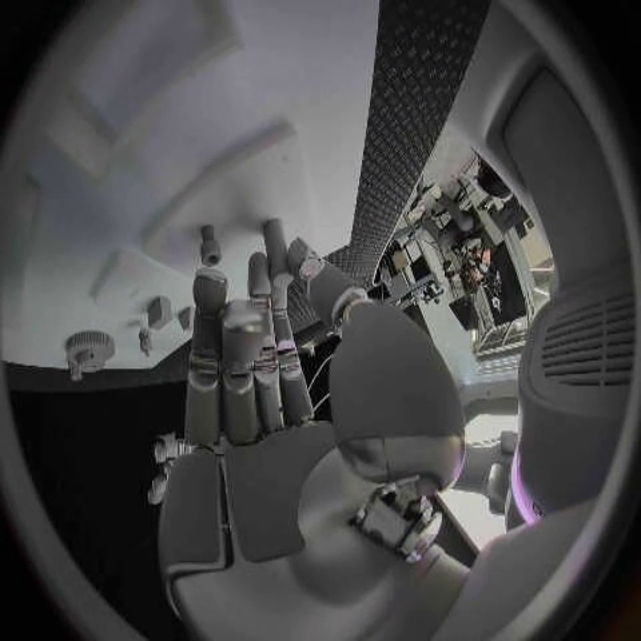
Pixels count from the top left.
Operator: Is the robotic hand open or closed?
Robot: The robotic hand is open, with its fingers extended.
Operator: Tell me which of pixel column 219, row 152 and pixel column 281, row 223 is more distant from the lens.
Robot: pixel column 281, row 223
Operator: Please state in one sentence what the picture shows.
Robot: The picture shows a wide-angle view of a grey robotic hand extended over a light surface holding several small grey parts, with a cluttered area in the background.
Operator: Pixel column 398, row 140: more than 0.05 meters from the lens or not?
Robot: Yep.
Operator: Out of the point seen at column 159, row 311 and the short peg seen at column 210, row 243, which is closer in?
Robot: short peg
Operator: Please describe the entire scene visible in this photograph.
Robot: A grey robotic hand with jointed fingers reaches over a pale surface on which several small grey parts lie, including a round ridged piece and some cylindrical pieces. A dark patterned strip runs beside the pale surface, and a cluttered area with assorted items is visible in the background on the right. The view is circular and strongly distorted, as through a wide-angle lens.
Operator: From where the camera stands, is pixel column 339, row 261 or pixel column 318, row 187 closer?
Robot: pixel column 318, row 187
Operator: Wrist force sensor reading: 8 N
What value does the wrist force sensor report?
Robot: The wrist force sensor reports 8 N.
